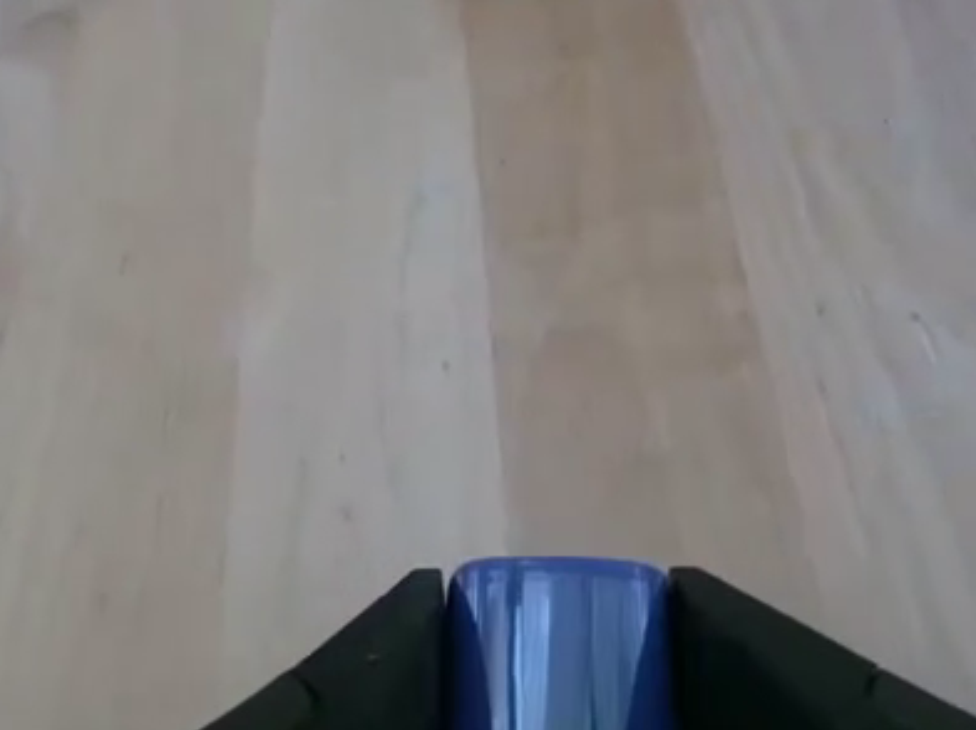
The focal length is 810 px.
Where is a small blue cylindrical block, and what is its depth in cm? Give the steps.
Pixel: (562, 703)
Edges: (444, 704), (677, 716)
Size in the image = √((677 − 444)² + (716 − 704)²) = 233 px
Physical size ≈ 2.6 cm
Distance from the camera = focal length × physical size ÷ size in the image = 810 × 2.6 ÷ 233 = 9.0 cm
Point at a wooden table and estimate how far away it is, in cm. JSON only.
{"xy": [175, 326], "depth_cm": 15.1}
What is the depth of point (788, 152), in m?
0.155
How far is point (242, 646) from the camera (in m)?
0.125
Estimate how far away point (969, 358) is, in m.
0.134
